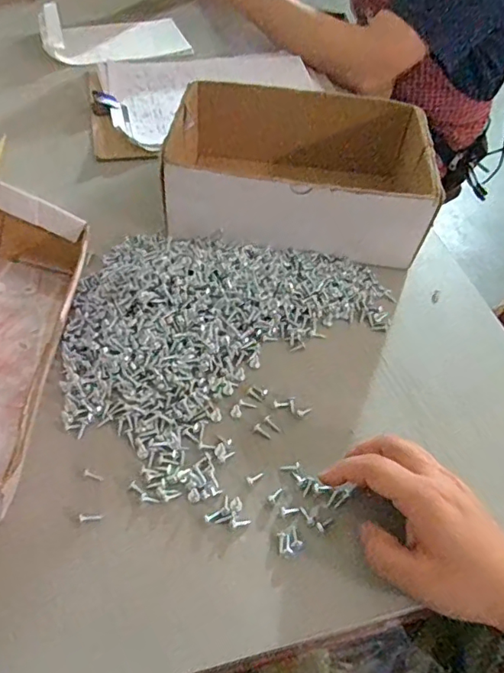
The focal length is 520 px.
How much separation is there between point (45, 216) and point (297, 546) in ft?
1.08

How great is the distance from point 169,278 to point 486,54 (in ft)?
2.59

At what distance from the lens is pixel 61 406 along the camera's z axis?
0.40 metres

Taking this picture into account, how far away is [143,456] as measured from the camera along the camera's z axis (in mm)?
371

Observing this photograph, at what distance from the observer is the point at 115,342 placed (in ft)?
1.35

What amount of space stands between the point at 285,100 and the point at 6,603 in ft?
1.75

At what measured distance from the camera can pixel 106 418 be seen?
0.39 meters

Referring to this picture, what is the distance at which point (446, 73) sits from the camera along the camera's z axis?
0.93 metres

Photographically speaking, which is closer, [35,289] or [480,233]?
[35,289]

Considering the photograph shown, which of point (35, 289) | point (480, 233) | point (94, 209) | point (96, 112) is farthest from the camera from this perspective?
point (480, 233)

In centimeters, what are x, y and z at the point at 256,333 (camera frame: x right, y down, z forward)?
(0.4, -0.3, 44.6)

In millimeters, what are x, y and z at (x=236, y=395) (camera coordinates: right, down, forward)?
(-12, 47, 410)

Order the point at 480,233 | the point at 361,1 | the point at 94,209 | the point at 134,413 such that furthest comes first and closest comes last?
the point at 480,233 > the point at 361,1 > the point at 94,209 > the point at 134,413

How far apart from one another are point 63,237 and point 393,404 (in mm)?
312

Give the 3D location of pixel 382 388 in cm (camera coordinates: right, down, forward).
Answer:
(10.9, 4.4, 43.0)

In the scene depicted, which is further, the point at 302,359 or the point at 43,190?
the point at 43,190

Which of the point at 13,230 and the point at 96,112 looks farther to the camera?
the point at 96,112

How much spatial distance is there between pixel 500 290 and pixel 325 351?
187.0cm

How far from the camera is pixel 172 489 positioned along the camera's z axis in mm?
358

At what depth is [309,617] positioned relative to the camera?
12.56 inches

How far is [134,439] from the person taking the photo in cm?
37.9

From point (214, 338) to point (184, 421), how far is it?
7.7 centimetres

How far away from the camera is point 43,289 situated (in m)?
0.44
